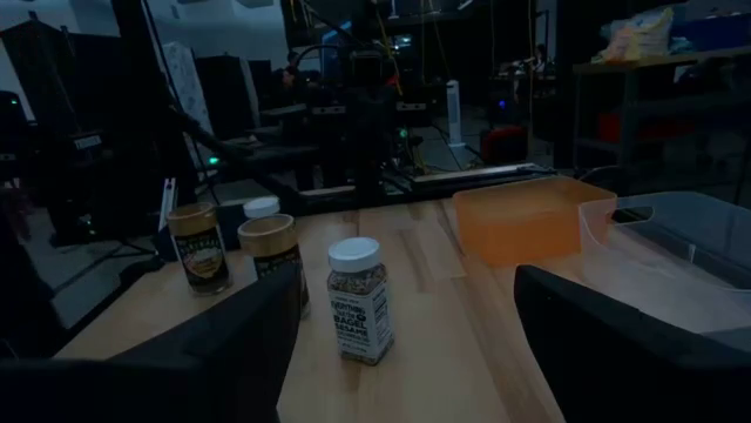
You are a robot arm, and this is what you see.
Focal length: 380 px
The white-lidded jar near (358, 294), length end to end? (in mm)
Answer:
113 mm
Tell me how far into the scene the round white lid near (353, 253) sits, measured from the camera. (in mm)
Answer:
322 mm
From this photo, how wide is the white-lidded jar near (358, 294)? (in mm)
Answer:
49 mm
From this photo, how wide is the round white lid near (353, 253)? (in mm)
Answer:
43 mm
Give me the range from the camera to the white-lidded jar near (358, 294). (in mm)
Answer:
321 mm
